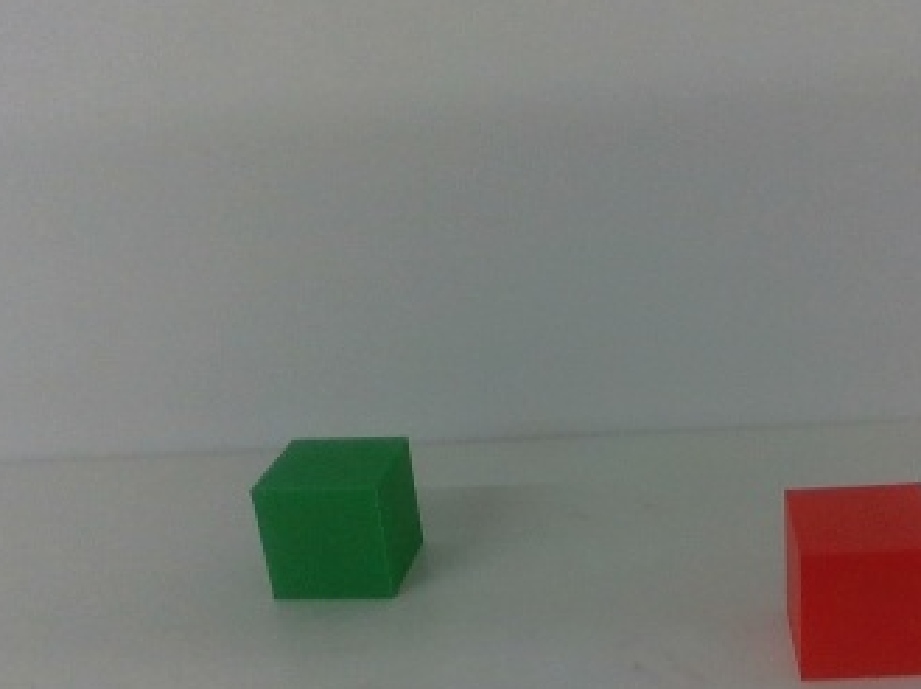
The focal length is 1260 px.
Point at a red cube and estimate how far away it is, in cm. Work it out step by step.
Location: (866, 533)
Endpoints: (865, 488), (870, 676)
Apparent span = √((870 - 865)² + (676 - 488)²) = 188 px
Real span ≈ 6.6 cm
Distance = focal length · real span / apparent span = 1260 · 6.6 / 188 = 44.2 cm
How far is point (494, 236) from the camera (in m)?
0.622
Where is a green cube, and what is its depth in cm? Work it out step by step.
Location: (337, 508)
Endpoints: (259, 523), (419, 515)
Apparent span = √((419 - 259)² + (523 - 515)²) = 160 px
Real span ≈ 6.8 cm
Distance = focal length · real span / apparent span = 1260 · 6.8 / 160 = 53.5 cm
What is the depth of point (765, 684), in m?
0.449
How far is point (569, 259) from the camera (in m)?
0.625
